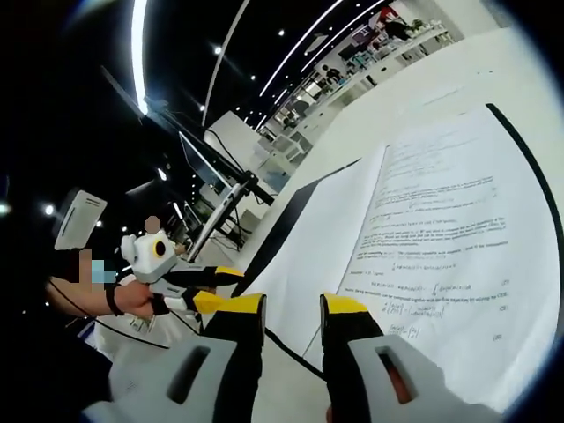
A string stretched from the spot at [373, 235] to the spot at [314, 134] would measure 2.800 meters.
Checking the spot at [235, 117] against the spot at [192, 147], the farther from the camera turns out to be the spot at [235, 117].
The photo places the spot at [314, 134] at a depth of 2.647 meters.
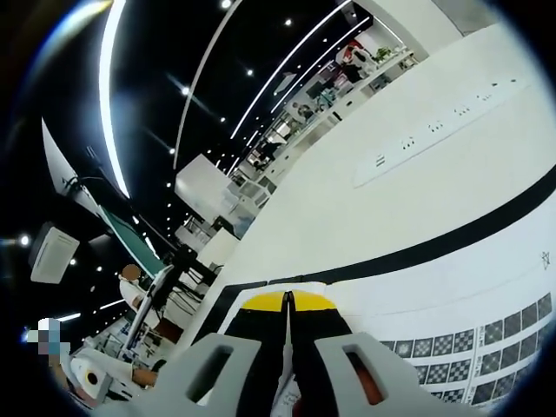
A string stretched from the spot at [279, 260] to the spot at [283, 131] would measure 5.293 meters.
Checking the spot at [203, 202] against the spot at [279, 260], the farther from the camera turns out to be the spot at [203, 202].
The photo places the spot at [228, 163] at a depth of 5.222 meters.
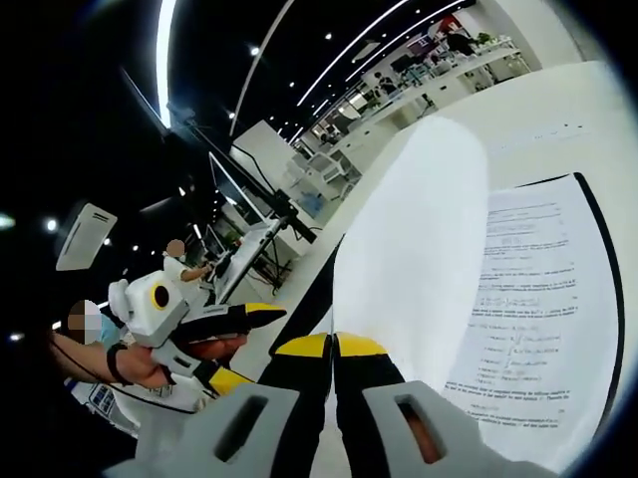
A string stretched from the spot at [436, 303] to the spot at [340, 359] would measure 0.129 meters.
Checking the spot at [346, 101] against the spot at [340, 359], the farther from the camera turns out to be the spot at [346, 101].
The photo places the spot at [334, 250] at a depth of 0.476 meters.
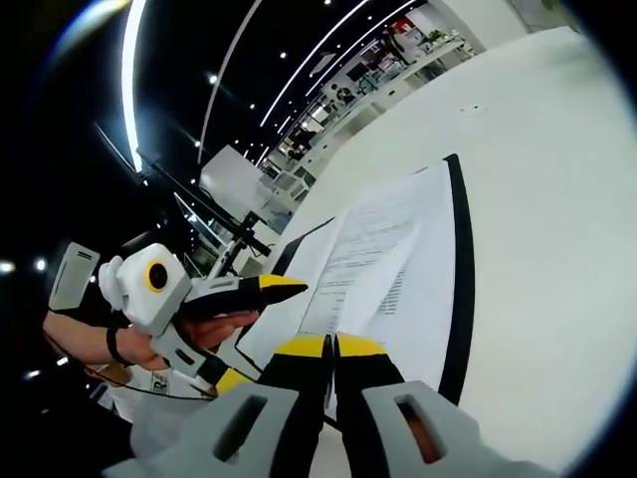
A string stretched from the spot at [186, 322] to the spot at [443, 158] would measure 0.379 meters.
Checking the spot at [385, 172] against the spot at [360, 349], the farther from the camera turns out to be the spot at [385, 172].
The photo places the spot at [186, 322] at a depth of 0.173 meters.
